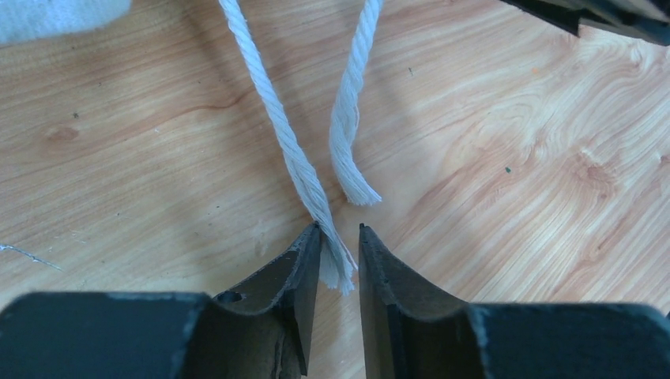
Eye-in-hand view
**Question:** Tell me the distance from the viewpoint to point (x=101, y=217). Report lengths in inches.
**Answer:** 5.0 inches

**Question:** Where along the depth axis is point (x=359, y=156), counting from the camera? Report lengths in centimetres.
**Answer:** 16.7 centimetres

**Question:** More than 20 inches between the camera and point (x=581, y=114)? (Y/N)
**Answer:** N

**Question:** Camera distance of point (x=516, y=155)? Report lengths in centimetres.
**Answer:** 20.4 centimetres

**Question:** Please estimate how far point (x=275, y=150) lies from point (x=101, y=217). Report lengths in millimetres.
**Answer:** 71 millimetres

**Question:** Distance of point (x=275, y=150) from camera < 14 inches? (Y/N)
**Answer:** Y

